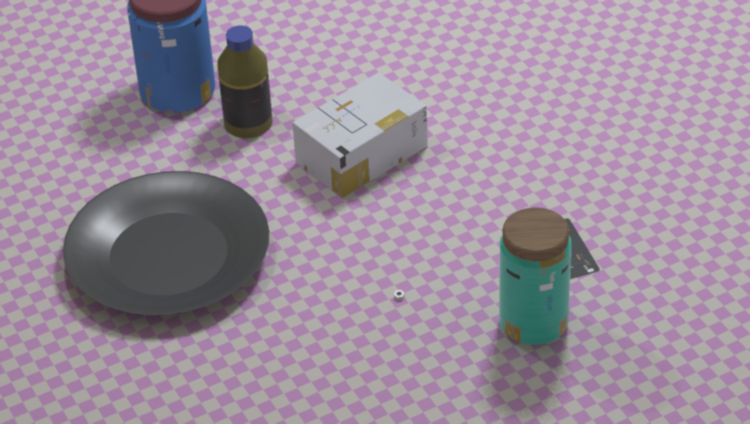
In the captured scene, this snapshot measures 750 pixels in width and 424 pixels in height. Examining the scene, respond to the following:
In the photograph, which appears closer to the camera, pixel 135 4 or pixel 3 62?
pixel 135 4

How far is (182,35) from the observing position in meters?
2.350

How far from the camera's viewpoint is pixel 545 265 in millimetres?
2062

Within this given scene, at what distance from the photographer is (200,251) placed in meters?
2.255

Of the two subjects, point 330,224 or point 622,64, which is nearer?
point 330,224

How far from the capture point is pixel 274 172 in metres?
2.348

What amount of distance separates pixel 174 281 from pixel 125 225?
0.104 metres

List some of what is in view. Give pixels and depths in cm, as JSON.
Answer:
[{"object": "plate", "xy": [166, 242], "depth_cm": 226.7}, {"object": "bottle", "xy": [244, 85], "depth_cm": 233.8}]

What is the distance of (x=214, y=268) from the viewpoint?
87.98 inches

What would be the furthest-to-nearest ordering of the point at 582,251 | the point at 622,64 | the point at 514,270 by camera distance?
the point at 622,64 → the point at 582,251 → the point at 514,270

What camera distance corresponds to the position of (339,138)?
2294mm

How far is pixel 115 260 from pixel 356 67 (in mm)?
406

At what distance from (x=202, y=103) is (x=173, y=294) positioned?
30.5 cm

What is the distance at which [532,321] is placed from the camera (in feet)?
6.932

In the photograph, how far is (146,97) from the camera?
242.4 cm

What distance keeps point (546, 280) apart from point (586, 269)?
15.4 cm

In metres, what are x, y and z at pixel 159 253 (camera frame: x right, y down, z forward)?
(-0.230, 0.045, 2.254)

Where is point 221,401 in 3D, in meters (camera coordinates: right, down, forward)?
(-0.153, 0.189, 2.104)
